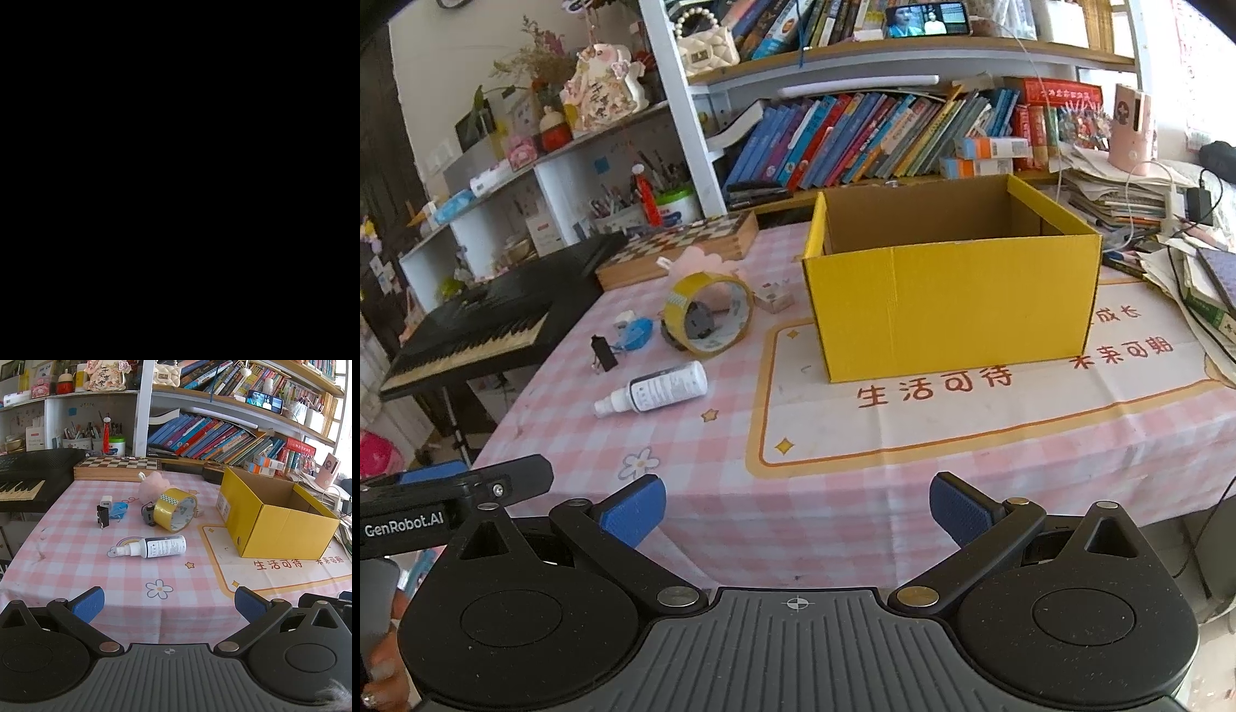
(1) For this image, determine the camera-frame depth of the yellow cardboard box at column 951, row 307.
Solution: 0.298 m
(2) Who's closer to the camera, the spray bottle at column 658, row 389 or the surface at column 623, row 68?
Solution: The spray bottle at column 658, row 389
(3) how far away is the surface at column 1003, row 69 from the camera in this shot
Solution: 0.642 m
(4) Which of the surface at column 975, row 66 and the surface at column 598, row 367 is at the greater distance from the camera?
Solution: The surface at column 975, row 66
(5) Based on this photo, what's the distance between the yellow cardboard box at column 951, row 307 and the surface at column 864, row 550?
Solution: 0.209 m
